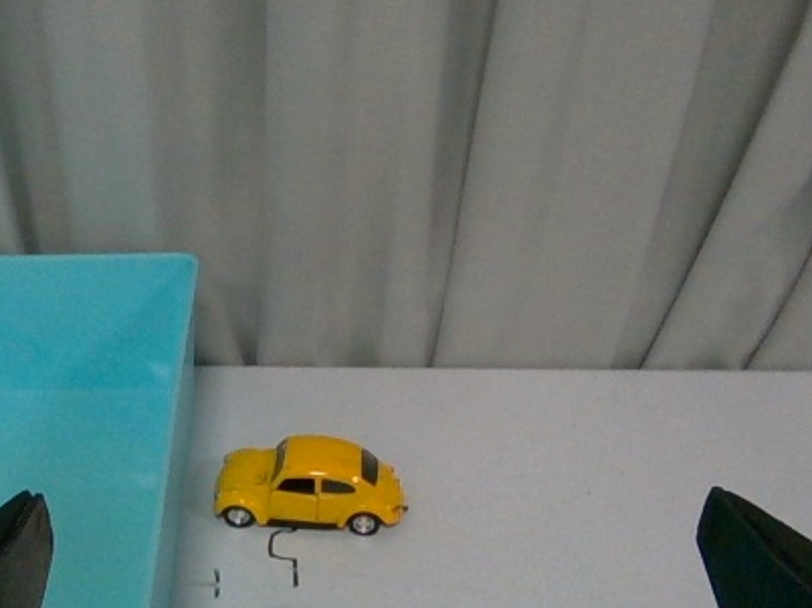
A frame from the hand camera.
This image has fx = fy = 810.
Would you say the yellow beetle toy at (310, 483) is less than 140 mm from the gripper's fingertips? no
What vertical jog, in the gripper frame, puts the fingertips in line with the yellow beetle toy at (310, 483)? down 221 mm
